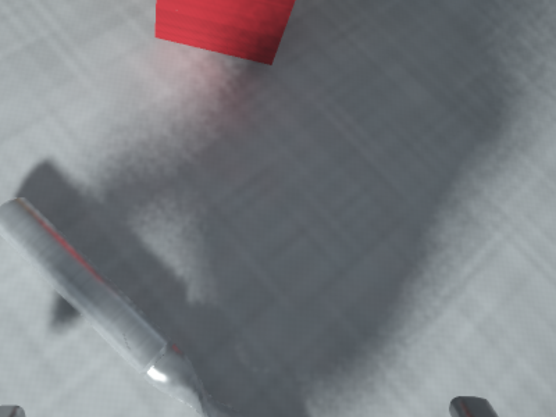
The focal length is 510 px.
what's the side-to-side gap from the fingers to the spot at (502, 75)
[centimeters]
Roughly 8.9 centimeters to the right for the spot at (502, 75).

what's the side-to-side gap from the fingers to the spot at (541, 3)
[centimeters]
Roughly 11.2 centimeters to the right for the spot at (541, 3).

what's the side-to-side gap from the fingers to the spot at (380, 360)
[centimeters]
Roughly 3.7 centimeters to the right for the spot at (380, 360).

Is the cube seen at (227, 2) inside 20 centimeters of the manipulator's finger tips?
yes

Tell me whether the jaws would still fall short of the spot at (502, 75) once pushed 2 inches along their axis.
yes

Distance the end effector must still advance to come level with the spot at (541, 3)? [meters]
Roughly 0.128 meters ahead of the tips.

